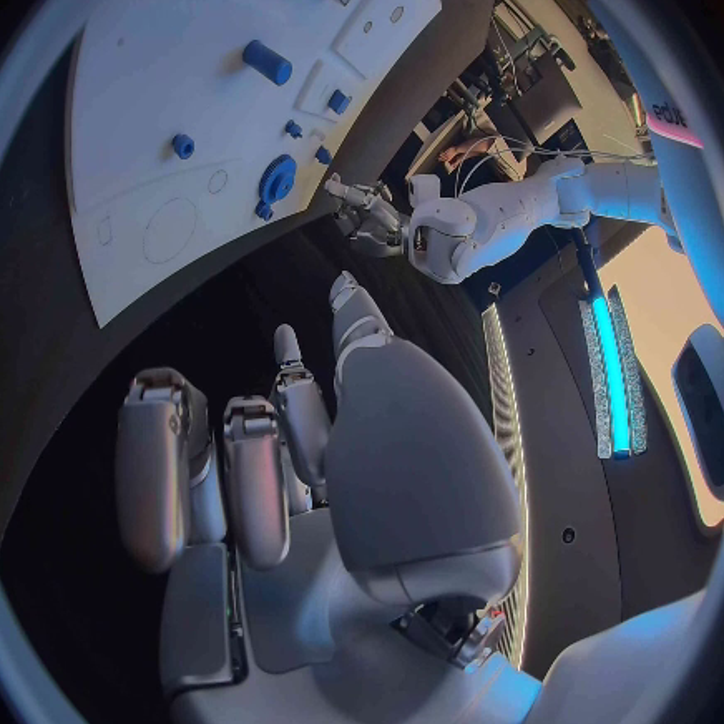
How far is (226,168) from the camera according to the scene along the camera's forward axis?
0.555 ft

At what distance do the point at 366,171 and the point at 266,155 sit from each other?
0.439m

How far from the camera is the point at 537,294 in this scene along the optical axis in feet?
7.276

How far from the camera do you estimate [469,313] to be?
2.461 m

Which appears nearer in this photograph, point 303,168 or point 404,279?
point 303,168

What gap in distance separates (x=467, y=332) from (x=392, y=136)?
6.246ft

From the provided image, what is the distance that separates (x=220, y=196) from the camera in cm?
18.9

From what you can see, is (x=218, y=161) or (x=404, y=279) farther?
(x=404, y=279)

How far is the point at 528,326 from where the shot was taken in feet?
6.742

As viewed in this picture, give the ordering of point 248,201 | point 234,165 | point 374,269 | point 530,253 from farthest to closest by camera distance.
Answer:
1. point 530,253
2. point 374,269
3. point 248,201
4. point 234,165

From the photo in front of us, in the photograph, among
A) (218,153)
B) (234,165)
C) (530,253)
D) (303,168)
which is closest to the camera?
(218,153)

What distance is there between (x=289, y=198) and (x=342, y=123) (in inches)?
5.18

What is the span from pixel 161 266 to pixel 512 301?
3275 mm

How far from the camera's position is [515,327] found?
220.7 cm

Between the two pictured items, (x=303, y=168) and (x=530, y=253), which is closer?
(x=303, y=168)

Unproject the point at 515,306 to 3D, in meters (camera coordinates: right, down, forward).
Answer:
(1.937, -0.576, 2.434)

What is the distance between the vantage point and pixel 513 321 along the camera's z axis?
2.306 meters

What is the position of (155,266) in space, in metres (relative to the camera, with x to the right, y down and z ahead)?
(-0.208, -0.081, 0.160)

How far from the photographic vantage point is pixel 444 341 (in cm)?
163.3

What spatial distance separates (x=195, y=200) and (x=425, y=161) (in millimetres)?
1790

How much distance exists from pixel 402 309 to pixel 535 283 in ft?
7.557

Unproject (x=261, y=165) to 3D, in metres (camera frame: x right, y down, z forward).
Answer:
(-0.116, -0.189, 0.212)

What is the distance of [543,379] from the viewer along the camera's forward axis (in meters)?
1.541
